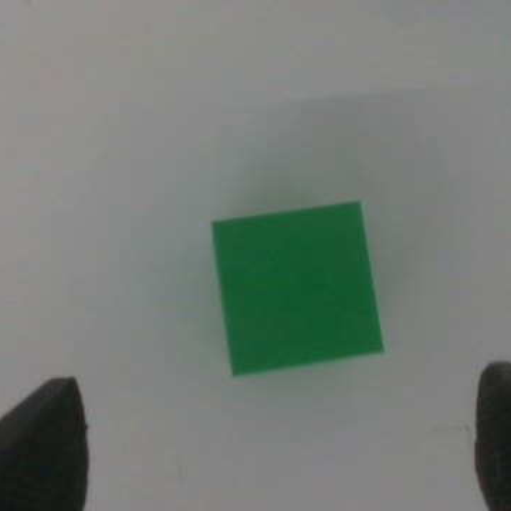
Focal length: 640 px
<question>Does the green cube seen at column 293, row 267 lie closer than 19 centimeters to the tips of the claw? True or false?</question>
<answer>true</answer>
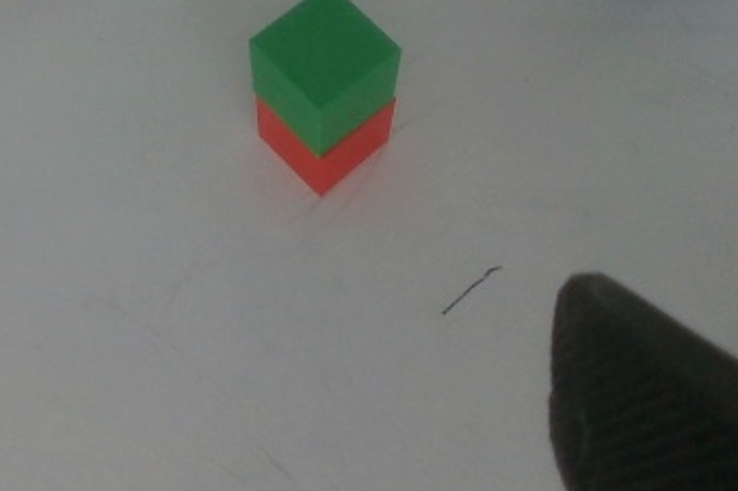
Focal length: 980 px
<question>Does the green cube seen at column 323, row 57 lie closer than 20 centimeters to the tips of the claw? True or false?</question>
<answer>false</answer>
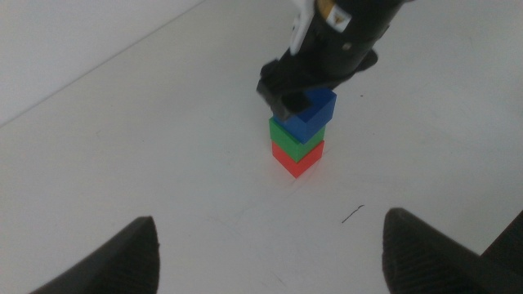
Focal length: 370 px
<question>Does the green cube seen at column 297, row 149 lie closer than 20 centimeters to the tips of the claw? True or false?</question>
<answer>false</answer>
